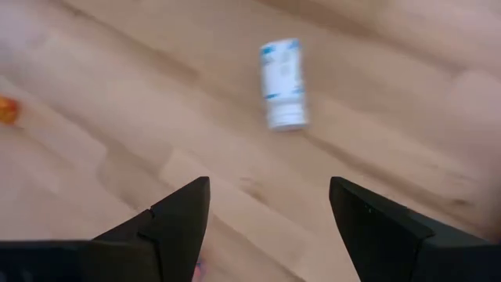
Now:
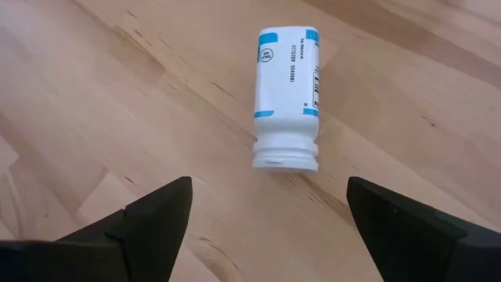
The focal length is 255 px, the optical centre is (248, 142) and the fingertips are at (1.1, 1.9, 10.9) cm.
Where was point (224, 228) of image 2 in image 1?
[258, 169]
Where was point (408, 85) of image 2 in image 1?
[358, 63]
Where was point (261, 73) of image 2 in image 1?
[266, 72]
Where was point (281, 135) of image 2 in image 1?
[283, 106]
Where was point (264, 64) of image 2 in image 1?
[267, 66]
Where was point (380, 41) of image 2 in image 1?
[337, 36]
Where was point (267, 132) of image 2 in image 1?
[275, 106]
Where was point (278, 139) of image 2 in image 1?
[282, 109]
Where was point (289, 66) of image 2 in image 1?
[282, 66]
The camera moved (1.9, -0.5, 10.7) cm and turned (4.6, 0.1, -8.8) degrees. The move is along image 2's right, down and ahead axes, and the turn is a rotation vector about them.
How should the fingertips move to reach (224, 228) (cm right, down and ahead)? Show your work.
In image 1: (258, 169)
Lens distortion: small
Without the rotation = (258, 169) rotated by (-4.6, -0.1, 8.8) degrees = (252, 191)
Disparity in y = 191 − 228 = -37 px
Pixels from centre = 191 − 142 = 49 px
Depth = (focal length × move down − pixels from centre × move ahead) / disparity = (255 × (-0.5) − 49 × 10.7) / (-37) = (-127.5 − 524.3) / (-37) = -651.8 / (-37) = 17.6 cm
Right of the camera = (x − centre x) × depth / focal length = (224 − 248) × 17.6 / 255 = -1.7 cm
Down from the camera = (y − centre y) × depth / focal length = (228 − 142) × 17.6 / 255 = 5.9 cm
From the fingertips = (right, down, depth) − fingertips = (-1.7, 5.9, 17.6) − (1.1, 1.9, 10.9) = (-2.8, 4.0, 6.7) cm
Would the fingertips close on that exact spot? no
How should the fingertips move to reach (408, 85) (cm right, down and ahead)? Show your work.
In image 1: (358, 63)
Lens distortion: small
Without the rotation = (358, 63) rotated by (-4.6, -0.1, 8.8) degrees = (364, 102)
Disparity in x = 364 − 408 = -44 px
Pixels from centre = 364 − 248 = 116 px
Depth = (focal length × move right − pixels from centre × move ahead) / disparity = (255 × 1.9 − 116 × 10.7) / (-44) = (484.5 − 1241.2) / (-44) = -756.7 / (-44) = 17.2 cm
Right of the camera = (x − centre x) × depth / focal length = (408 − 248) × 17.2 / 255 = 10.8 cm
Down from the camera = (y − centre y) × depth / focal length = (85 − 142) × 17.2 / 255 = -3.8 cm
From the fingertips = (right, down, depth) − fingertips = (10.8, -3.8, 17.2) − (1.1, 1.9, 10.9) = (9.7, -5.7, 6.3) cm
Would the fingertips close on that exact spot? no
